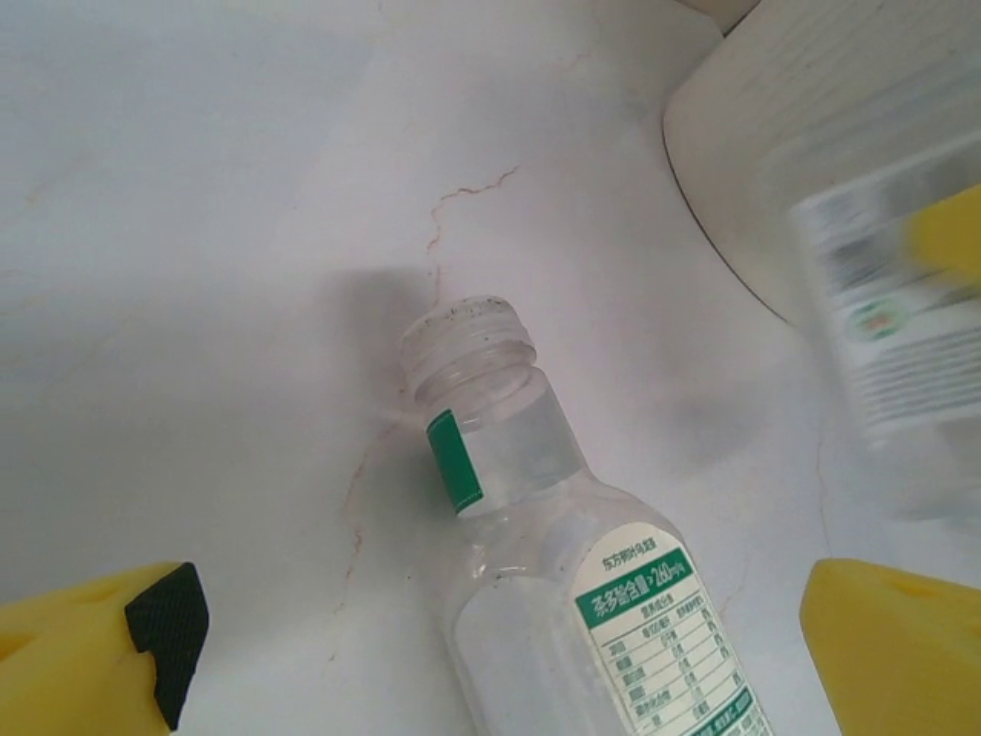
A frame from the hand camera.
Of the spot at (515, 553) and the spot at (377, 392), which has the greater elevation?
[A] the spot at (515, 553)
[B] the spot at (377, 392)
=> A
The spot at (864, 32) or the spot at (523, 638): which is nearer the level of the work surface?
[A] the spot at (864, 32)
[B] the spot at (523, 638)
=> B
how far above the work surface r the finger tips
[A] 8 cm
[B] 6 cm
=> A
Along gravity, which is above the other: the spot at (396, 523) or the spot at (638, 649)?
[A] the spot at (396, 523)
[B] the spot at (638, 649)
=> B
